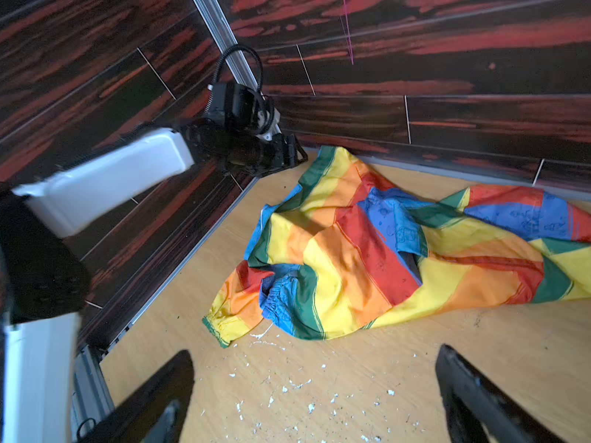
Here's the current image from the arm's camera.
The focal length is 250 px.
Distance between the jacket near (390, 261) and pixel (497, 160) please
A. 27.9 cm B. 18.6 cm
A.
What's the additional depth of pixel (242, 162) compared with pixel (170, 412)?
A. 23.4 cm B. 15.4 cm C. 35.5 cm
C.
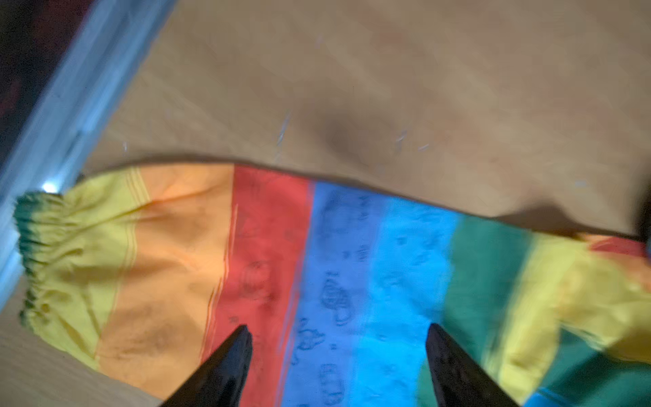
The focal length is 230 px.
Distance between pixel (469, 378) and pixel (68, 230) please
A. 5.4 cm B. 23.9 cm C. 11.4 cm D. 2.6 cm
B.
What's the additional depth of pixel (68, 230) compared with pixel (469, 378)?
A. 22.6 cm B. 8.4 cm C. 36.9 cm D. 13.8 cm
B.
